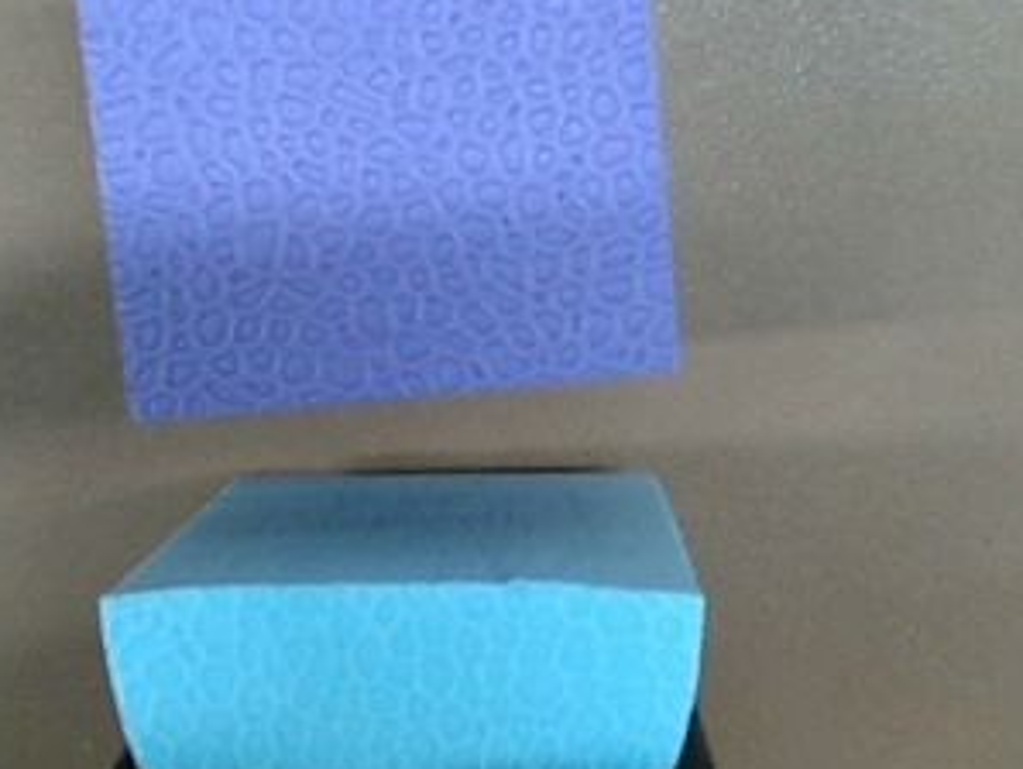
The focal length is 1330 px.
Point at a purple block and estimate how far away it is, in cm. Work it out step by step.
Pixel: (379, 118)
Edge pixels: (95, 145), (658, 88)
Span in pixels = sqrt((658 - 95)^2 + (145 - 88)^2) = 566 px
Actual span: about 5.6 cm
Depth = focal length * actual span / span in pixels = 1330 * 5.6 / 566 = 13.2 cm
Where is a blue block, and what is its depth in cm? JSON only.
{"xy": [410, 671], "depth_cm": 13.4}
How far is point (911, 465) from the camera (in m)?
0.197
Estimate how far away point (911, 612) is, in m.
0.199
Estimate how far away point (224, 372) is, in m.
0.134
